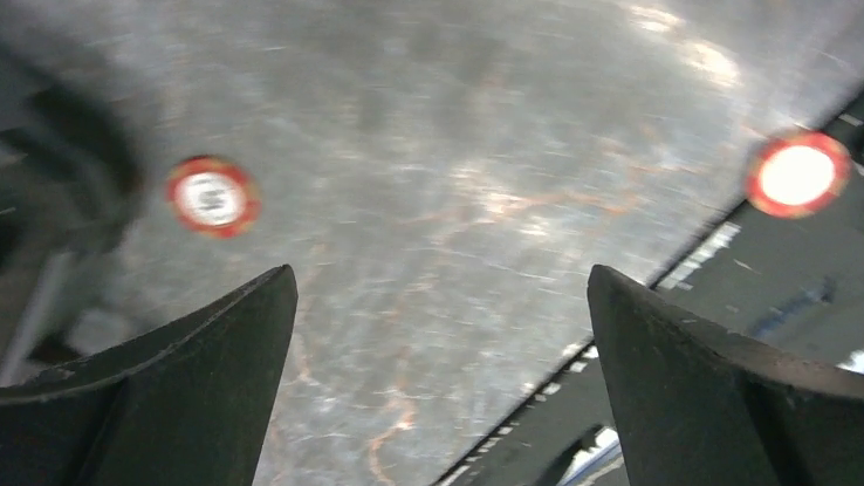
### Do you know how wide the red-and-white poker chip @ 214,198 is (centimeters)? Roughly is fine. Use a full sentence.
The red-and-white poker chip @ 214,198 is approximately 4 centimeters in width.

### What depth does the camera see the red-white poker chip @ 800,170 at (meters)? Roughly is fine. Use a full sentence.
The distance between the lens and the red-white poker chip @ 800,170 is 0.22 meters.

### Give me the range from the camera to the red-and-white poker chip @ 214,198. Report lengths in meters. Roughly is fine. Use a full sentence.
The red-and-white poker chip @ 214,198 has a depth from the camera of 0.23 meters.

